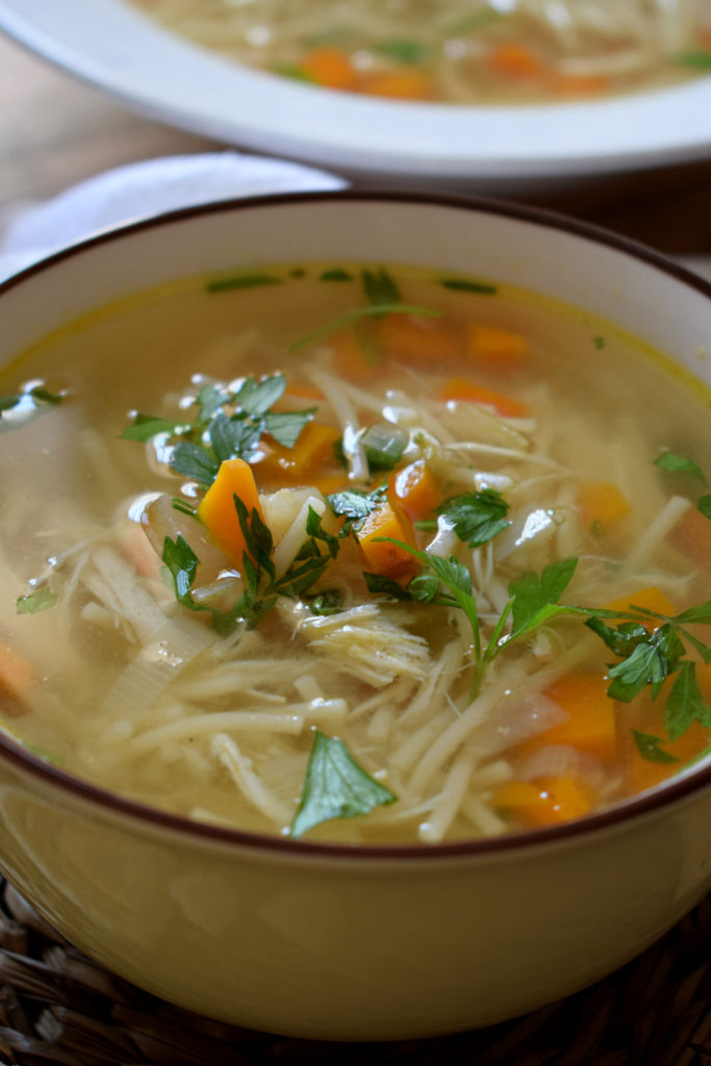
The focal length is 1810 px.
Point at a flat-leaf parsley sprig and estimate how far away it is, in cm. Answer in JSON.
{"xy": [225, 428], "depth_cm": 32.1}
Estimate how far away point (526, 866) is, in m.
0.237
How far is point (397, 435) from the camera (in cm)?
32.9
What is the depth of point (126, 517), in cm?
31.6
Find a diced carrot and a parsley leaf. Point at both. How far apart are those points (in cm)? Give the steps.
Diced carrot: at (225, 507), depth ≈ 30.1 cm
Parsley leaf: at (357, 316), depth ≈ 36.1 cm
Difference in the image plane ≈ 4.5 cm
Depth difference = 36.1 − 30.1 = 6.0 cm
Total distance = √(difference in the image plane² + depth difference²) = √(4.5² + 6.0²) = 7.5 cm
